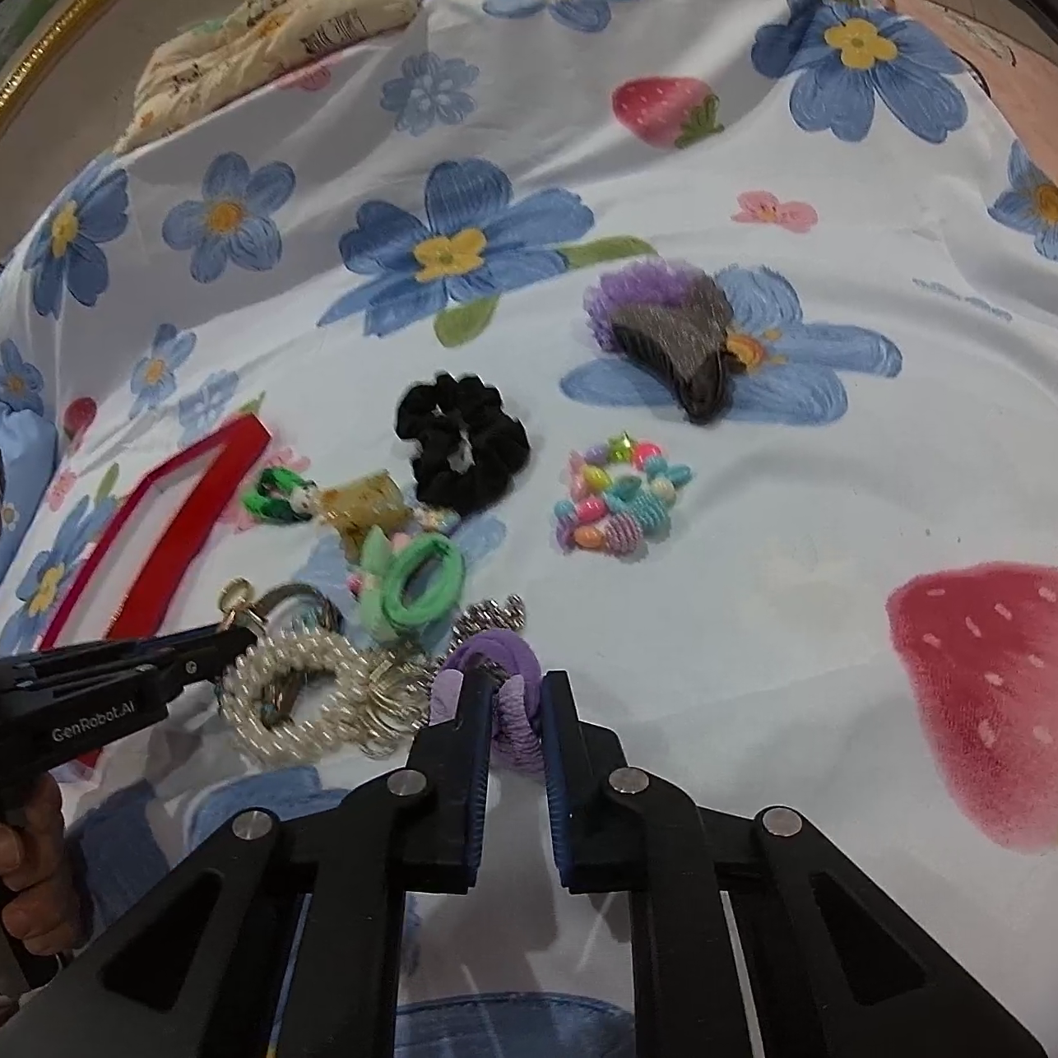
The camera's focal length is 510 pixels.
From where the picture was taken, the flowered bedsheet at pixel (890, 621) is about 4.7 inches away.
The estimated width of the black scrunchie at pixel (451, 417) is 2.0 inches.
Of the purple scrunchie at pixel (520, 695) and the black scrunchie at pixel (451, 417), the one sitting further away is the black scrunchie.
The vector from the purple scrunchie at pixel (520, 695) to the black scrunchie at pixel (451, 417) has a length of 6.3 inches.
